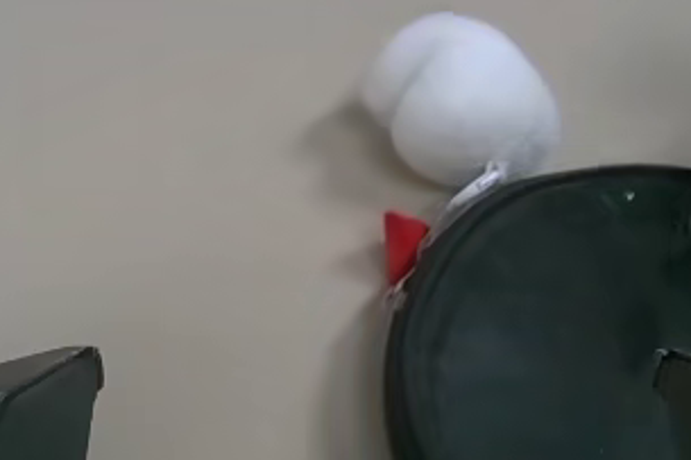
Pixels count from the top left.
The white fluffy ball has a depth from the camera of 11 in.
